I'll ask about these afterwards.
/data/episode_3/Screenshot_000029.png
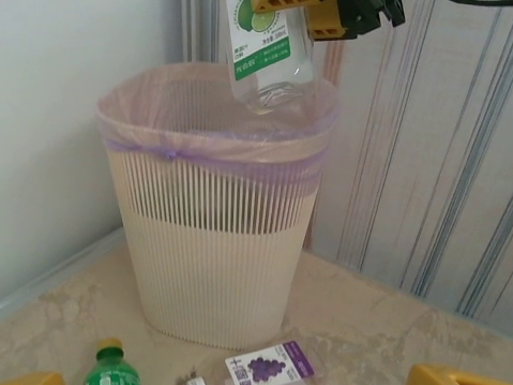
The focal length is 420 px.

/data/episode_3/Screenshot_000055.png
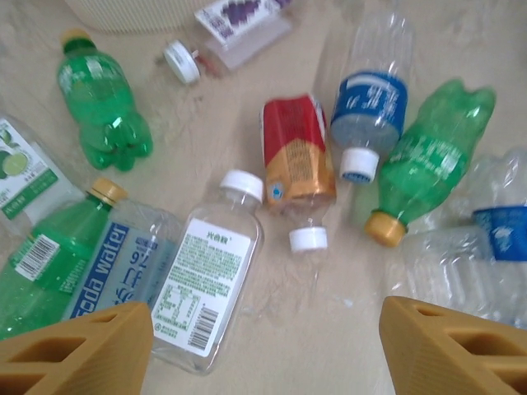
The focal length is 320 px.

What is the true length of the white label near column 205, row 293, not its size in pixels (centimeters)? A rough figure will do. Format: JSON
{"result_cm": 9}
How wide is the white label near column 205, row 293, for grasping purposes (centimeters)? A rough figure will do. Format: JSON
{"result_cm": 5}
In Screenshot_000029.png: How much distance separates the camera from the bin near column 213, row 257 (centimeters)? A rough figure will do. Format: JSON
{"result_cm": 45}
